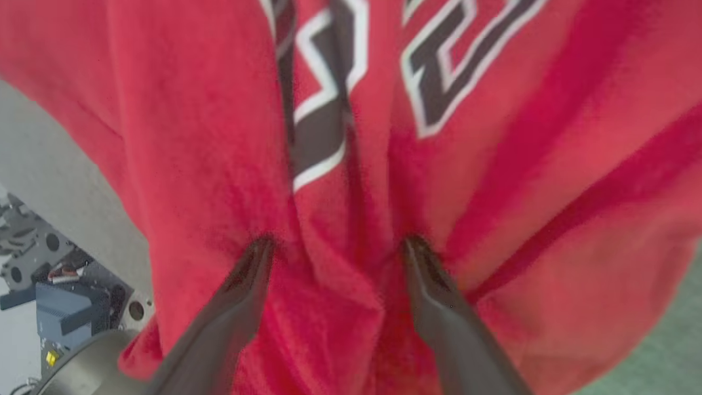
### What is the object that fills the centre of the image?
It is a piece of fabric that appears to be a garment.

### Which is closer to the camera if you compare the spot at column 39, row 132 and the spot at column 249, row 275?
The spot at column 249, row 275

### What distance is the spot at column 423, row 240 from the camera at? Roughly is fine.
9 cm

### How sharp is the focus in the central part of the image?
Soft and somewhat blurry.

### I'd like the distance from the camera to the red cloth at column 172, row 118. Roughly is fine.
8 cm

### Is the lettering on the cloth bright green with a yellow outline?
No, it is dark with a white outline.

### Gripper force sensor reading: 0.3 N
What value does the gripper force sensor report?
The gripper force sensor reports 0.3 N.

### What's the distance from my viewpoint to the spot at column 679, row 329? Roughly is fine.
9 cm

